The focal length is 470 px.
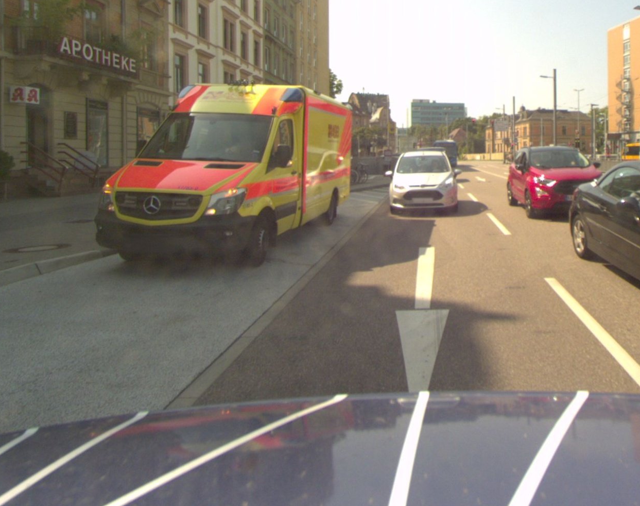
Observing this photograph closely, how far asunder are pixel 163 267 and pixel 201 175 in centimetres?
122

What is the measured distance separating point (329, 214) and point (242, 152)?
2874 mm

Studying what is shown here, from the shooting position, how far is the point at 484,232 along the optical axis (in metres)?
9.12

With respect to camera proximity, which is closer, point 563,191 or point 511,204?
point 563,191

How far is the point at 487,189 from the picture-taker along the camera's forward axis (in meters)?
19.1

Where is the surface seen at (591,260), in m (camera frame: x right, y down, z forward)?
(3.35, 0.17, 5.34)

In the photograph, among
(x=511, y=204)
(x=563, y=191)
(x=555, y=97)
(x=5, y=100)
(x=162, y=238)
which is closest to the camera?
(x=162, y=238)

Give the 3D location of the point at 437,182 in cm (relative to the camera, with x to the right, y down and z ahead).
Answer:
(300, -169, 1139)

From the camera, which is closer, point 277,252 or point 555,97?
point 277,252

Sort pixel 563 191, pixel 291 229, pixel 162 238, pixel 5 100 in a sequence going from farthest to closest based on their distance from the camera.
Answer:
pixel 5 100 → pixel 563 191 → pixel 291 229 → pixel 162 238

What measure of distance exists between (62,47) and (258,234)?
1416 cm

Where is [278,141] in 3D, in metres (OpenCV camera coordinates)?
(-0.60, -1.78, 7.65)

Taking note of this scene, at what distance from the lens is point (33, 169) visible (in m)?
17.3

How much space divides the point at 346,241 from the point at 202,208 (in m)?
3.75

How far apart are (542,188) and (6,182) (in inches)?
614

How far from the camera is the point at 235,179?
6448 millimetres

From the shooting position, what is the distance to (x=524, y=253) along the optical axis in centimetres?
716

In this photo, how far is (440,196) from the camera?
10948 mm

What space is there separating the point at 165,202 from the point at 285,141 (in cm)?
239

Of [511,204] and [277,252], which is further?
[511,204]

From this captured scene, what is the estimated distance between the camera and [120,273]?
7190 mm

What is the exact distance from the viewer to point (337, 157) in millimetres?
10139

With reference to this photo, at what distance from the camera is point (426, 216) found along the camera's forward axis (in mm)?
11848
